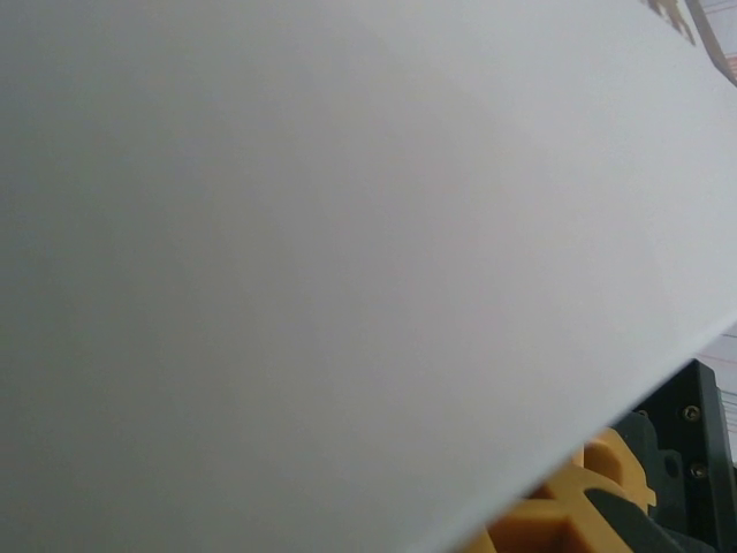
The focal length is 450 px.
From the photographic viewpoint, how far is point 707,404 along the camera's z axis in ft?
0.396

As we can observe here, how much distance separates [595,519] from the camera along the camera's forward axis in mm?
54
